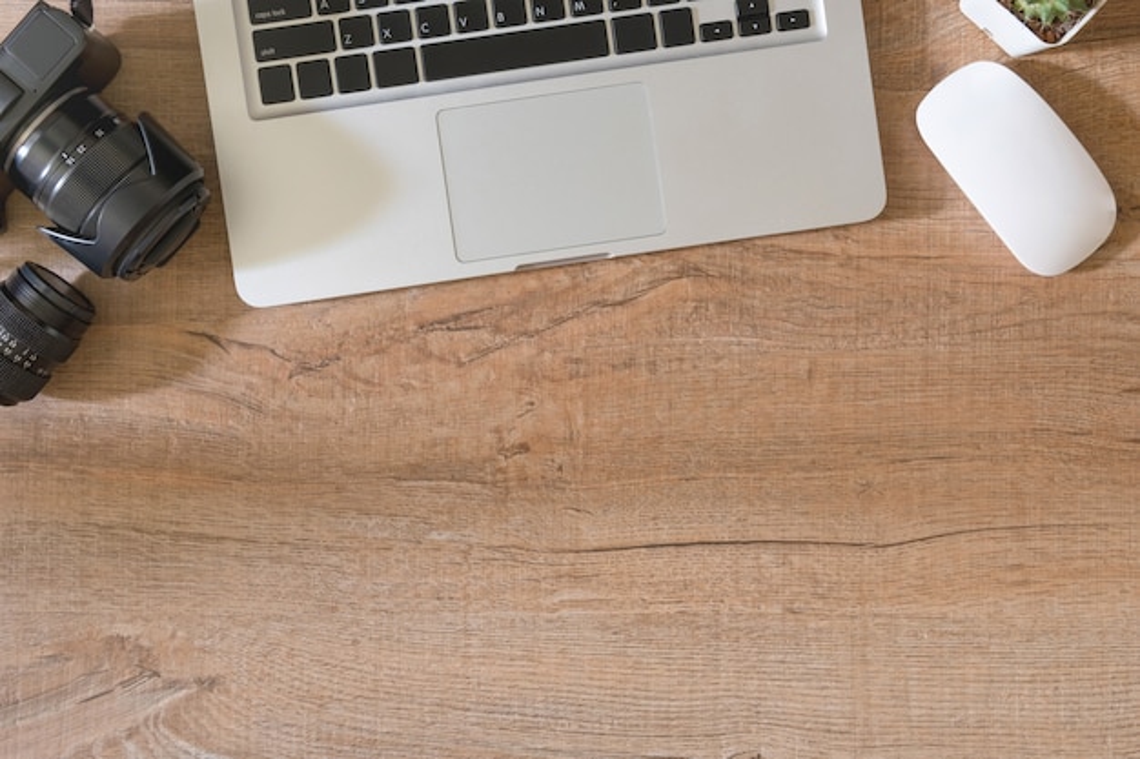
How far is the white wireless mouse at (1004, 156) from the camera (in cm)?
71.7
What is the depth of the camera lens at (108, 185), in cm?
66.1
